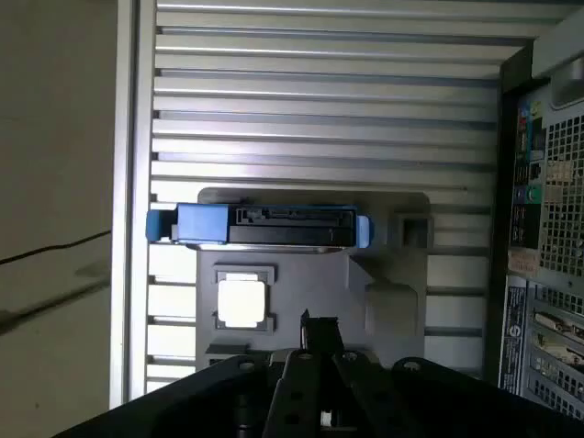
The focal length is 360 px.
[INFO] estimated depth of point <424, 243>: 0.300 meters
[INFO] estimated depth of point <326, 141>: 0.340 meters
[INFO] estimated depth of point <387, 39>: 0.336 meters
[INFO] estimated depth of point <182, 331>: 0.348 meters
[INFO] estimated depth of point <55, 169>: 1.151 meters
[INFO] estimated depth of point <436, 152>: 0.338 meters
